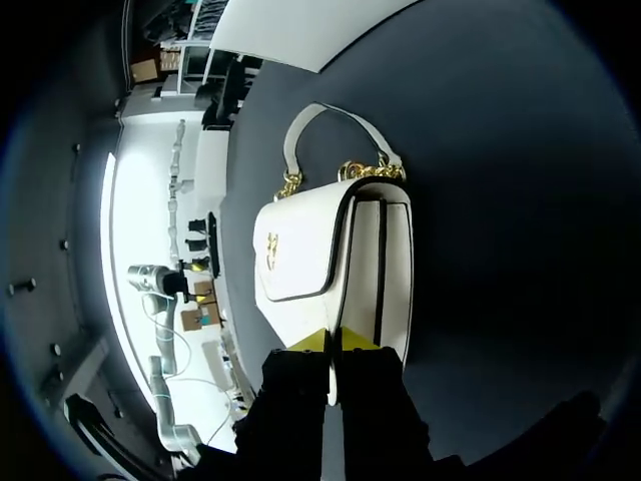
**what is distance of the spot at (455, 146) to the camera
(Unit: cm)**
10.4 cm

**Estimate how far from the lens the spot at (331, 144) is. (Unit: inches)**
8.0 in

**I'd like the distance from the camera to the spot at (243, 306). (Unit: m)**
0.627 m

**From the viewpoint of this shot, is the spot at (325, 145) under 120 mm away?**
no

